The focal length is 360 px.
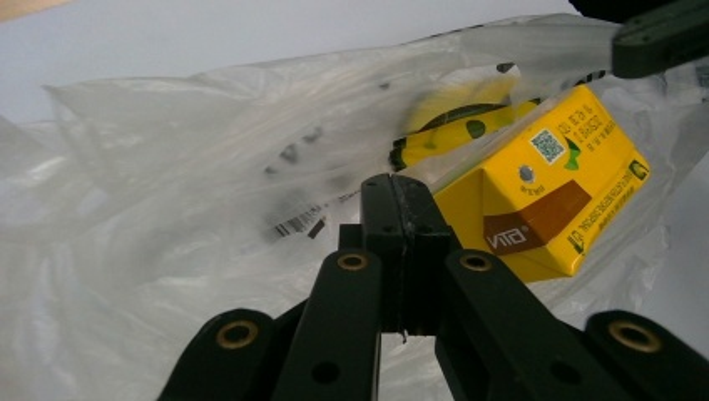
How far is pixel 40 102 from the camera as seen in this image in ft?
0.589

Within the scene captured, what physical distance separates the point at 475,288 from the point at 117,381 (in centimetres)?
16.0

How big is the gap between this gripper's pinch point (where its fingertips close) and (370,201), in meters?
0.015

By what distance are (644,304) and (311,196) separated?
230 mm

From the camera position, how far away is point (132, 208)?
0.578ft

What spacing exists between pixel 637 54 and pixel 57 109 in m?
0.281

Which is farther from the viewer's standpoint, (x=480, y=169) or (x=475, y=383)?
(x=480, y=169)

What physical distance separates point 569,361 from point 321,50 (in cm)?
22.7

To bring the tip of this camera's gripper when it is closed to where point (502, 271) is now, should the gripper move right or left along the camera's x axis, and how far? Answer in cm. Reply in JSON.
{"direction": "right", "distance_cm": 2.0}

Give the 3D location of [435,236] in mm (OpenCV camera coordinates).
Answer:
(18, 8, 81)

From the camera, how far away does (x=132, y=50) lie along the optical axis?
0.202 metres

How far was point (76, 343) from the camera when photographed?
0.501 feet

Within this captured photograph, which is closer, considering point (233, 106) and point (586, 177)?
point (586, 177)

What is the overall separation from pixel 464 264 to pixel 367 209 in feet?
0.097

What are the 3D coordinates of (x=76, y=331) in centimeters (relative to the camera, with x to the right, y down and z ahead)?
(-11.9, 5.6, 15.4)

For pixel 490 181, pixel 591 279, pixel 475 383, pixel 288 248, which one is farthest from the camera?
pixel 591 279

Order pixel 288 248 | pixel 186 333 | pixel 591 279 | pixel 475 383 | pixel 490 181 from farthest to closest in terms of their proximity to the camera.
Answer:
1. pixel 591 279
2. pixel 288 248
3. pixel 186 333
4. pixel 490 181
5. pixel 475 383

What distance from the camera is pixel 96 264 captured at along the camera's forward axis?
0.542ft

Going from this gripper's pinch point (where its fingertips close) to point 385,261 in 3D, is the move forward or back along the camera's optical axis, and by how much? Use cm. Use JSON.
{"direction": "back", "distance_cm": 2.9}

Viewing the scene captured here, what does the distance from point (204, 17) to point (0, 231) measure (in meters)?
0.155

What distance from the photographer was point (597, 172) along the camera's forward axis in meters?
0.117

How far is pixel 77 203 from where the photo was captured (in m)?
0.170

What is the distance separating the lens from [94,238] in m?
0.168

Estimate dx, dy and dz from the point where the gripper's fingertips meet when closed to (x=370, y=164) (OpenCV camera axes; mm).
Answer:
(0, -24, 105)

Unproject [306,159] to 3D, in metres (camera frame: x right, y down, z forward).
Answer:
(-0.027, -0.024, 0.208)

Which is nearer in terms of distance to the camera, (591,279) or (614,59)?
(614,59)

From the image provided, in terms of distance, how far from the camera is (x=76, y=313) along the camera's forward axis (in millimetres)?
156
